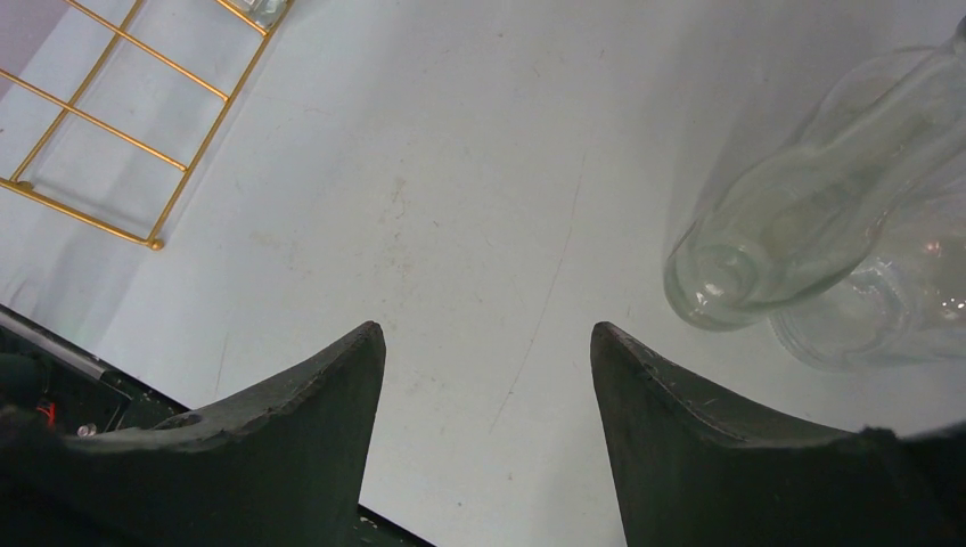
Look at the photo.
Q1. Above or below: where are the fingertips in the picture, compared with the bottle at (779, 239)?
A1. Below.

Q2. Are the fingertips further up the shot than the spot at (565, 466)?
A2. Yes.

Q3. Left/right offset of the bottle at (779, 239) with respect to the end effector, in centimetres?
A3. 15.2 centimetres right.

